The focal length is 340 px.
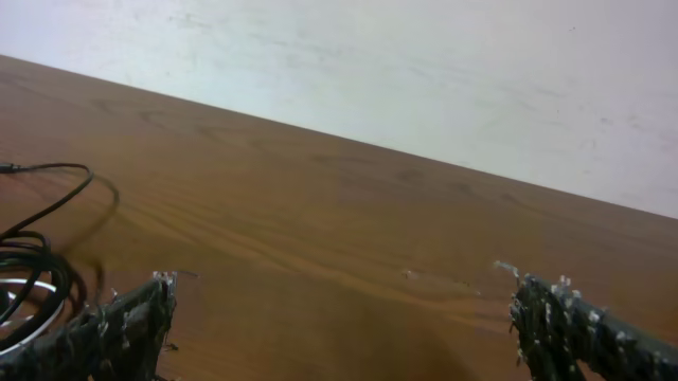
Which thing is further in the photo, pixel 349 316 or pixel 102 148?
pixel 102 148

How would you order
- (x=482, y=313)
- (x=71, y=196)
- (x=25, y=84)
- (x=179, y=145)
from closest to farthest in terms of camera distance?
(x=482, y=313) < (x=71, y=196) < (x=179, y=145) < (x=25, y=84)

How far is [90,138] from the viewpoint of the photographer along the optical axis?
48.7cm

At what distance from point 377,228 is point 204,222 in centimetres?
19.7

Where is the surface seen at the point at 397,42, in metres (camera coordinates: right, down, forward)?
(0.098, -0.229, 0.538)

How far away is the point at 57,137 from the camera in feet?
1.56

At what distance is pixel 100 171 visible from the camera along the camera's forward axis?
42.1 centimetres

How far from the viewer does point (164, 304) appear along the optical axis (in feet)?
0.30

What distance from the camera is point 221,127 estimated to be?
586 millimetres

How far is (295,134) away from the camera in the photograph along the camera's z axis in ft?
2.00

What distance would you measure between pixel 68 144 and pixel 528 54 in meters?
0.66

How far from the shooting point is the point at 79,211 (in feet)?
1.17

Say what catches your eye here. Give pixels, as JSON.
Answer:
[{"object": "cables", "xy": [31, 264]}]

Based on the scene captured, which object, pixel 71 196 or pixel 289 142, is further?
pixel 289 142

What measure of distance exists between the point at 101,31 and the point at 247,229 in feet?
1.83

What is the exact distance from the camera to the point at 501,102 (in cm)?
54.4

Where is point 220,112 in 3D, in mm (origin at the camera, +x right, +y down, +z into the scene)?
(-214, -141, 640)

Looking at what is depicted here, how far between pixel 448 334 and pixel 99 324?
291 millimetres
